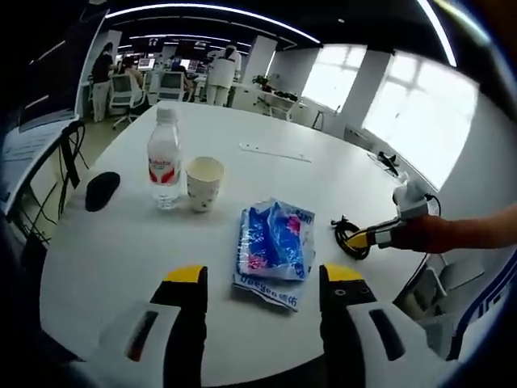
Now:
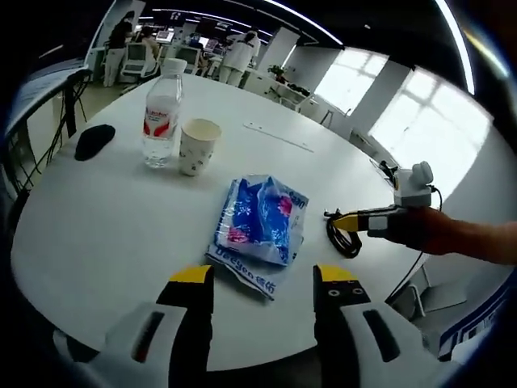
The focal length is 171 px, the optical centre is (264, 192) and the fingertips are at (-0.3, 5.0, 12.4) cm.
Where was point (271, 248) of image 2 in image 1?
[288, 268]
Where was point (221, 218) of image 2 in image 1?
[239, 248]
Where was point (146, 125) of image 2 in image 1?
[152, 174]
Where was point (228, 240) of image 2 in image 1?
[249, 267]
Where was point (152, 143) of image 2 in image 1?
[160, 188]
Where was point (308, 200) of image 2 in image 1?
[314, 214]
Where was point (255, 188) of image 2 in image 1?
[264, 214]
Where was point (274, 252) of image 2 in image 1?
[291, 271]
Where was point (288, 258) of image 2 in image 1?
[304, 272]
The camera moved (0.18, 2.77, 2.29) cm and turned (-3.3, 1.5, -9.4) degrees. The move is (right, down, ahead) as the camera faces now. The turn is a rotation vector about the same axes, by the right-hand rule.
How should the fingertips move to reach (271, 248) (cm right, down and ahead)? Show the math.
In image 1: (288, 268)
Lens distortion: too large to triangulate
Depth: about 19.5 cm
Right of the camera: about 0.8 cm
Down from the camera: about 6.6 cm
Offset = (right, down, depth) - fingertips = (0.8, 6.6, 19.5) - (-0.3, 5.0, 12.4) = (1.1, 1.6, 7.1) cm
Between the fingers? no
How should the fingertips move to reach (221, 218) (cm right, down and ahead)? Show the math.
In image 1: (239, 248)
Lens distortion: too large to triangulate
Depth: about 22.3 cm
Right of the camera = (x - centre x) * depth / focal length = (221 - 264) * 22.3 / 171 = -5.6 cm
Down from the camera = (y - centre y) * depth / focal length = (218 - 192) * 22.3 / 171 = 3.4 cm
Offset = (right, down, depth) - fingertips = (-5.6, 3.4, 22.3) - (-0.3, 5.0, 12.4) = (-5.3, -1.6, 9.9) cm
Between the fingers? no
